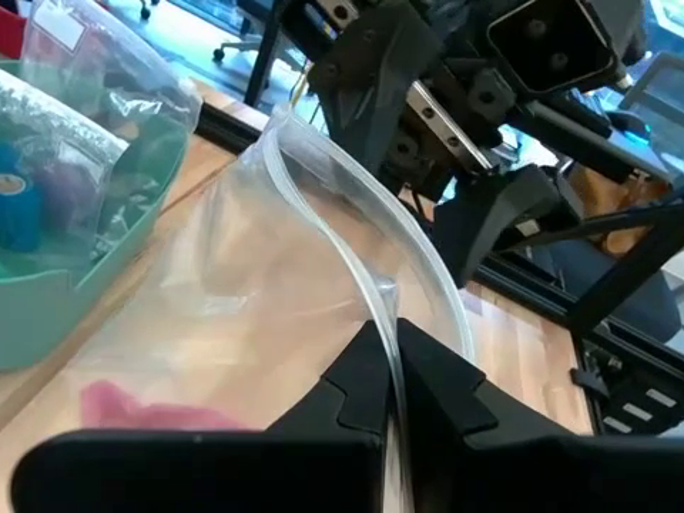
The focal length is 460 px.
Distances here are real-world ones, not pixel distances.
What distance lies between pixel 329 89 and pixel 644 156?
100.5cm

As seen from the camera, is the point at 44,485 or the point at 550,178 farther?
the point at 550,178

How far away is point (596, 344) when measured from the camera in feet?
2.36

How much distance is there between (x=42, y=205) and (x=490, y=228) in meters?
0.39

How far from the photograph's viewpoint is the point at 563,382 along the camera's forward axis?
61.1 centimetres

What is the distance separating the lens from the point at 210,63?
2.98 metres

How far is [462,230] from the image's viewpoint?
0.21 m

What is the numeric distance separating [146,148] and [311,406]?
1.324ft

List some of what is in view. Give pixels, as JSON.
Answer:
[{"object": "clear crinkly plastic bag", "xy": [258, 285]}]

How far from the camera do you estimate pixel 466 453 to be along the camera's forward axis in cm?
5.4

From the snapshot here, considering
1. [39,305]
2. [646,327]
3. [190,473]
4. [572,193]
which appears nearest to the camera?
[190,473]

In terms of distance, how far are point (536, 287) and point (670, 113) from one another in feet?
4.38

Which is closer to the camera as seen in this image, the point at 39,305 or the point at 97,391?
the point at 39,305

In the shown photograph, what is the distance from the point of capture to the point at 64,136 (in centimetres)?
35.3

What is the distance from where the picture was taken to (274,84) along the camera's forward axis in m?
2.98

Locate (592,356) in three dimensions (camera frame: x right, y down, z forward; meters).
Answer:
(0.391, 0.158, 0.723)

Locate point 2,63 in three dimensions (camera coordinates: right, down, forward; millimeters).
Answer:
(-304, -173, 405)

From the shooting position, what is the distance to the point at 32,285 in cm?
27.1
